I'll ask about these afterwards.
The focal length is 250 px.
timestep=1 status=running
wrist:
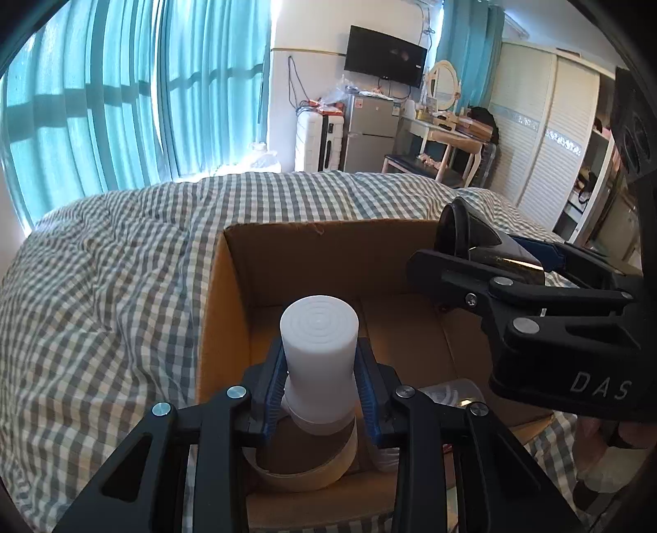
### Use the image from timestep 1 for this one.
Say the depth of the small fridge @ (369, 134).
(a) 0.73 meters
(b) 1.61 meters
b

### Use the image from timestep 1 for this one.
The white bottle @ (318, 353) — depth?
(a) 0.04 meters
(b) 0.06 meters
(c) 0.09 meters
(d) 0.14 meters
c

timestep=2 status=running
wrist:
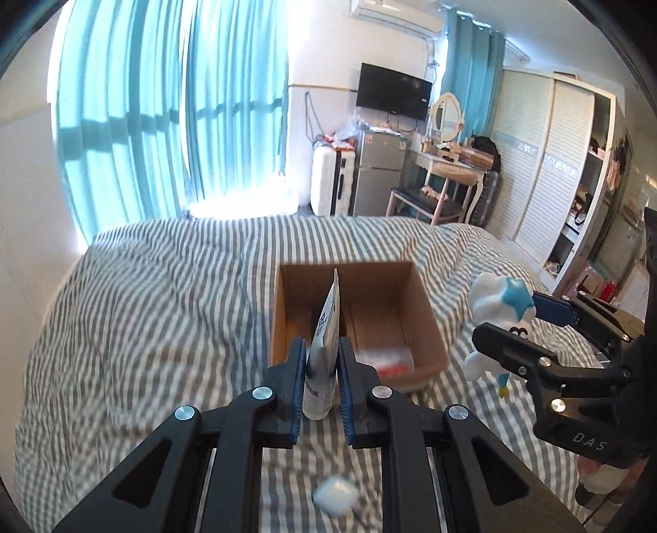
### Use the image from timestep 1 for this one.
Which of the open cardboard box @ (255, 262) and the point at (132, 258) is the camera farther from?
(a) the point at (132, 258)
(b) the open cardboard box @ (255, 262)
a

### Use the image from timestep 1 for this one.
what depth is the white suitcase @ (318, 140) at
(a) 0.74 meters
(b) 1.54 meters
b

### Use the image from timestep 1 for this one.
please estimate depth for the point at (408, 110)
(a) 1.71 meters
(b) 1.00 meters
a

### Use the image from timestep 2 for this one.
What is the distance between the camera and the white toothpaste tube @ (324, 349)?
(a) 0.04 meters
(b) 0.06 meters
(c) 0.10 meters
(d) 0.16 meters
c

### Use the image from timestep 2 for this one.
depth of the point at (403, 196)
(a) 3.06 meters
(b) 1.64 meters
b

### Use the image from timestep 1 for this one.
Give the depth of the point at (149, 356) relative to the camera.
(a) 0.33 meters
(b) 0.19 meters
b

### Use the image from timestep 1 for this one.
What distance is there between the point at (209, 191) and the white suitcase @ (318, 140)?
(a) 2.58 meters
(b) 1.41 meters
b

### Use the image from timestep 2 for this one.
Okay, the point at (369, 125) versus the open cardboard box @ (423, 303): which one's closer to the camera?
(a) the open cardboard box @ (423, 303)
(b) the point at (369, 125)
a

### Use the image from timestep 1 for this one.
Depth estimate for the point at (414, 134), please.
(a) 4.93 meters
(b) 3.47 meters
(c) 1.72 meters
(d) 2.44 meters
c

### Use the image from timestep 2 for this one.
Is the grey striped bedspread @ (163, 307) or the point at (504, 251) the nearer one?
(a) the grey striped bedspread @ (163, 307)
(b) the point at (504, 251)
a

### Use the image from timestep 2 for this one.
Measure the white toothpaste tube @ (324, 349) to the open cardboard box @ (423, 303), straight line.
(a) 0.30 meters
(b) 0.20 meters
a

